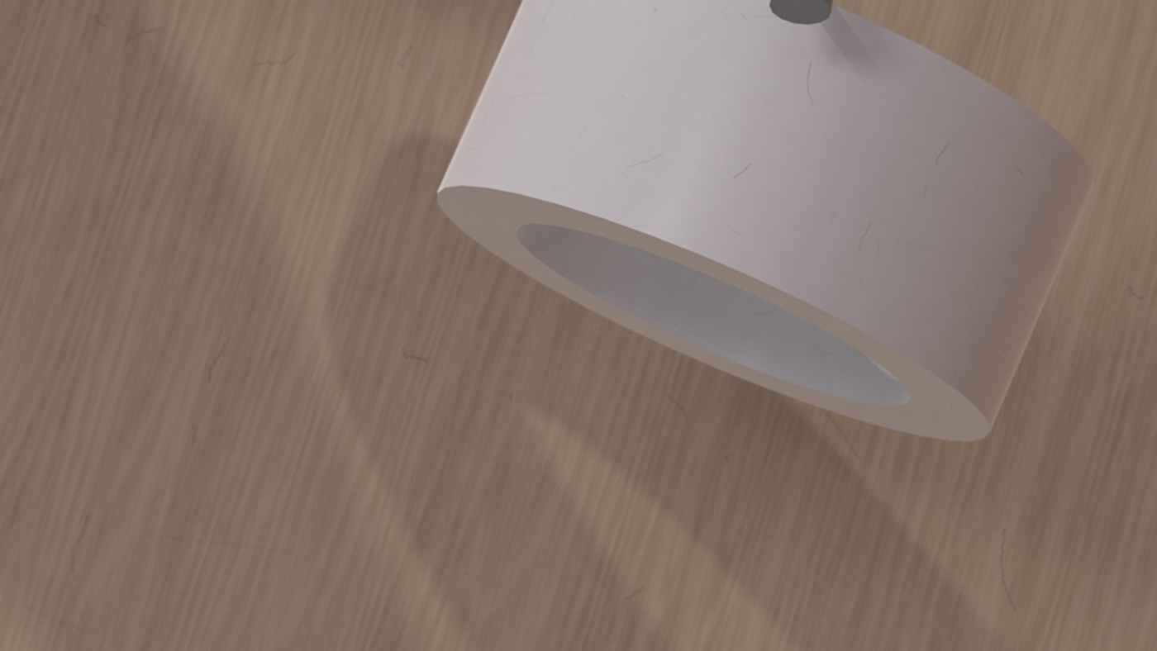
Seen from the camera, the point at 849,365 lies at a depth of 873 mm.
In the real scene, the point at 488,201 and the point at 309,534 are separated by 169 mm, point to point.
The estimated depth of the point at 844,384 from the camera is 872 mm.
The Euclidean distance from the point at 849,365 to the point at 697,312 measures 32 mm.
The estimated depth of the point at 445,192 from the camera is 839 mm.
Along the camera's viewing axis, the point at 852,175 is 798 mm out.
The distance separating the point at 852,175 and the point at 445,192 is roughly 80 mm.
The distance from the camera to the point at 488,201 is 830 mm.
